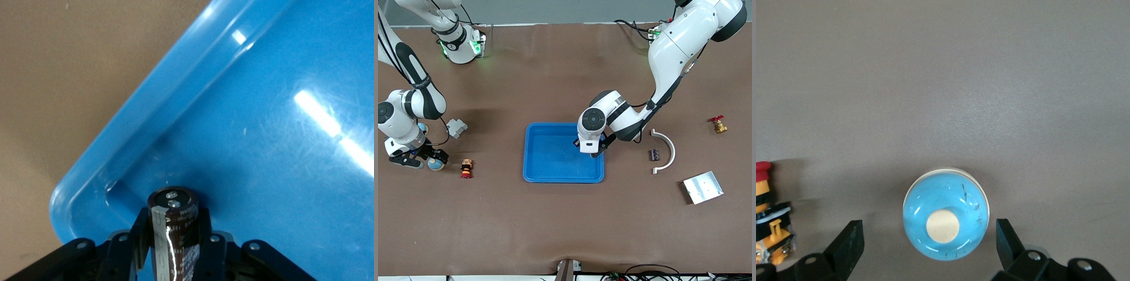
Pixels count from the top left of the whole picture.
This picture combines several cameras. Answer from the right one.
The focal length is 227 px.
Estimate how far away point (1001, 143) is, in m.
0.177
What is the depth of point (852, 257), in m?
0.132
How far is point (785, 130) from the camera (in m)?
0.182
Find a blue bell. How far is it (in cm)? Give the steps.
Pixel: (946, 221)
Endpoints: (903, 214), (988, 214)
Size in pixels = 988 - 903 = 85 px
Actual size ≈ 5.8 cm
Distance from the camera = focal length × actual size / size in pixels = 227 × 5.8 / 85 = 15.5 cm
